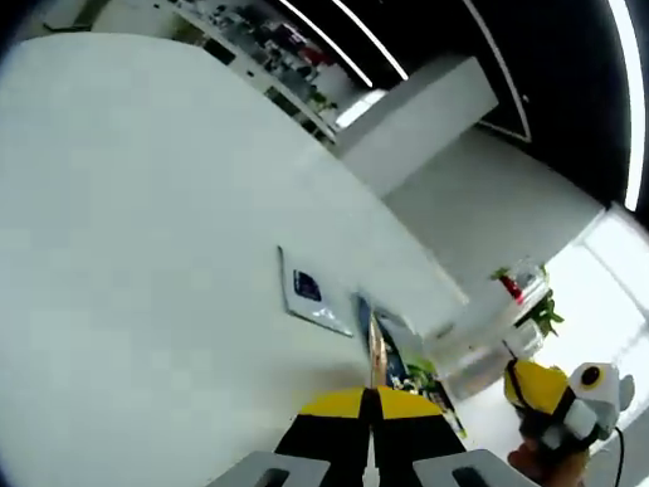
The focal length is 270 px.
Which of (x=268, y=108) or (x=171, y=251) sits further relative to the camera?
(x=268, y=108)

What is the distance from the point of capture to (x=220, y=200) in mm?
179

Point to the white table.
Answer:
(113, 235)

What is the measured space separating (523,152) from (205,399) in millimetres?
3712

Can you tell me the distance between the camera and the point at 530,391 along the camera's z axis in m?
0.110

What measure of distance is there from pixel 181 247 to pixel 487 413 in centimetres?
42.5

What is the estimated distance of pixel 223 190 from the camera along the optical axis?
0.624 feet

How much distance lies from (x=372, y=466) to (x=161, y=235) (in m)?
0.156

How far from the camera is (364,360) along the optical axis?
17.1cm

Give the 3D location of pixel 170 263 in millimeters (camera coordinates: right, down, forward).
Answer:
(-72, 8, 109)

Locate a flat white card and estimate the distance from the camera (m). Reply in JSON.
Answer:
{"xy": [308, 293], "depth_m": 0.181}

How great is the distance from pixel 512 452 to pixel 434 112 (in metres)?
2.916

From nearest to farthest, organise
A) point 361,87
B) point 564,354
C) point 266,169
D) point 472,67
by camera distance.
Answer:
point 266,169 < point 564,354 < point 472,67 < point 361,87

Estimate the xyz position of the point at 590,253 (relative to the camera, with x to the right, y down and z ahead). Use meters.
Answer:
(2.398, 0.026, 1.520)

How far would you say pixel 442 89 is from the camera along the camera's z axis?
2.253 m

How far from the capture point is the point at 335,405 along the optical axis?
0.268ft

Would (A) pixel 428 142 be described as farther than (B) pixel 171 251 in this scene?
Yes

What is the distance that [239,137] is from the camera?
0.300 m

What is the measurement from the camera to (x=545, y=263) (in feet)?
5.961
